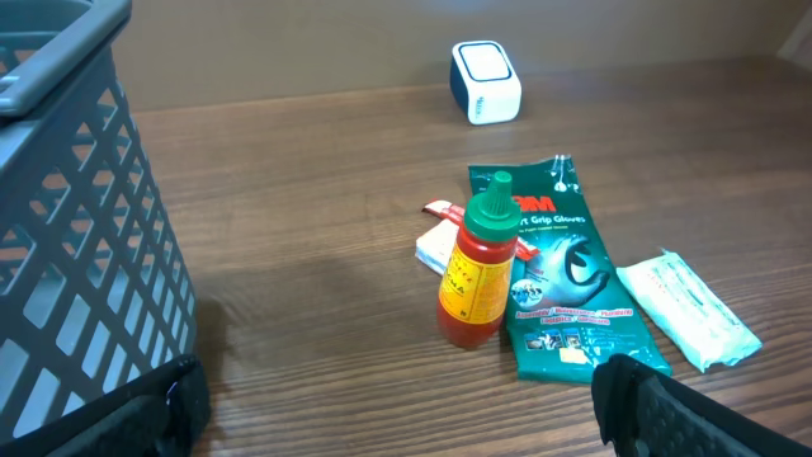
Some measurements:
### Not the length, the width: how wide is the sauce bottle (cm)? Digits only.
4.5

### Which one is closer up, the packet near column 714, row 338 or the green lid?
green lid

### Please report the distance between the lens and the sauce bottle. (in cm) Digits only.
32.2

